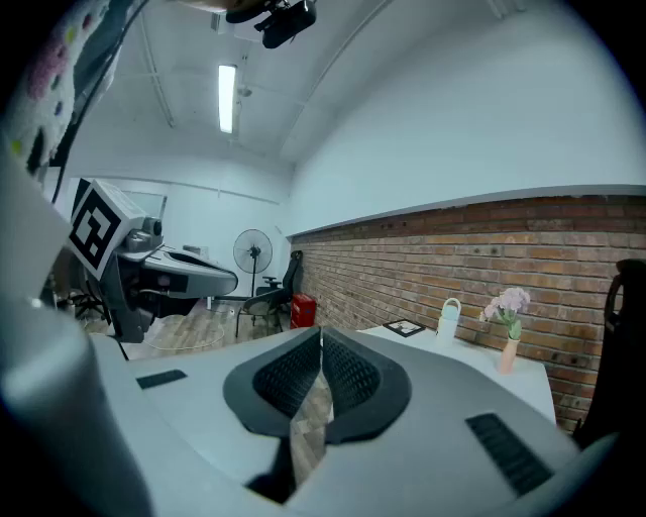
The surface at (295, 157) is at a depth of 118.4in.
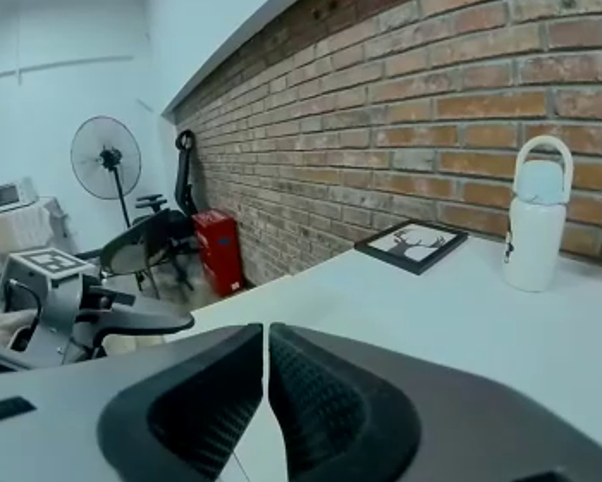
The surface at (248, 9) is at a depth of 25.8in.
